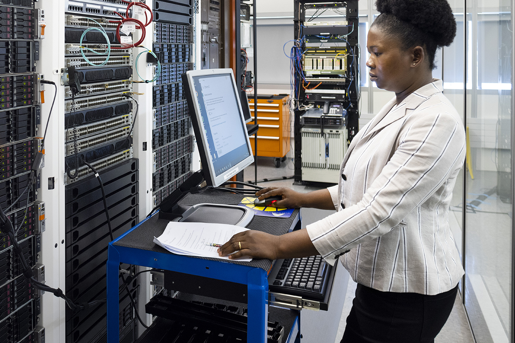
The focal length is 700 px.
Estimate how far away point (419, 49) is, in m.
1.686
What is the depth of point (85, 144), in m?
2.253
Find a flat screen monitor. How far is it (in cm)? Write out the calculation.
Pixel: (217, 124)
Edges: (206, 68), (228, 179)
Span in pixels = √((228 − 206)² + (179 − 68)²) = 113 px
Physical span ≈ 34.0 cm
Distance from the camera = focal length × physical span ÷ span in pixels = 700 × 34.0 ÷ 113 = 210.6 cm
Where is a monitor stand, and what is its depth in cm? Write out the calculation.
Pixel: (203, 208)
Edges: (163, 200), (252, 217)
Span in pixels = √((252 − 163)² + (217 − 200)²) = 91 px
Physical span ≈ 28.2 cm
Distance from the camera = focal length × physical span ÷ span in pixels = 700 × 28.2 ÷ 91 = 216.9 cm
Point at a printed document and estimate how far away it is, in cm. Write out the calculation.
Pixel: (197, 238)
Edges: (152, 239), (248, 229)
Span in pixels = √((248 − 152)² + (239 − 229)²) = 97 px
Physical span ≈ 26.9 cm
Distance from the camera = focal length × physical span ÷ span in pixels = 700 × 26.9 ÷ 97 = 194.1 cm
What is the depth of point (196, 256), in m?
1.836
